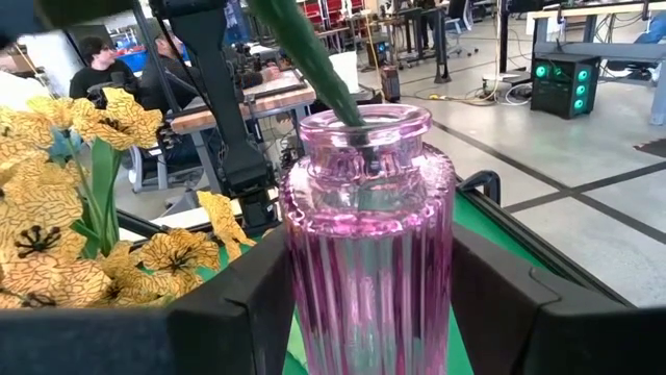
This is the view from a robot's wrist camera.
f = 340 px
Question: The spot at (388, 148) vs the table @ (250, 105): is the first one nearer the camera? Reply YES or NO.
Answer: YES

